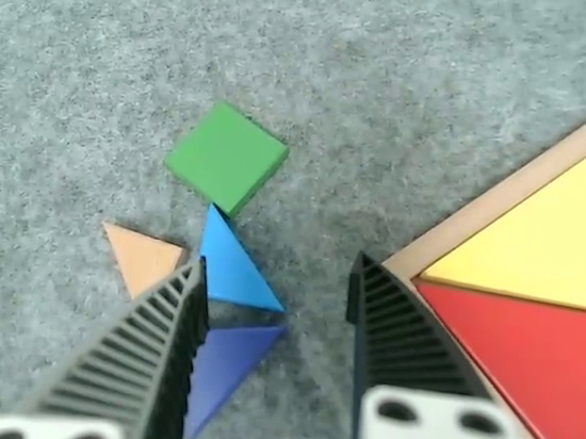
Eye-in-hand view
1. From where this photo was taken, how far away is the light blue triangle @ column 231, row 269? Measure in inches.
6.2
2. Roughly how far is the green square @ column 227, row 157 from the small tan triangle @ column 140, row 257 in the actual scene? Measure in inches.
1.8
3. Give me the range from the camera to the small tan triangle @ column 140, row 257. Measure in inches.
6.4
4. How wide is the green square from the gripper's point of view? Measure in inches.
1.3
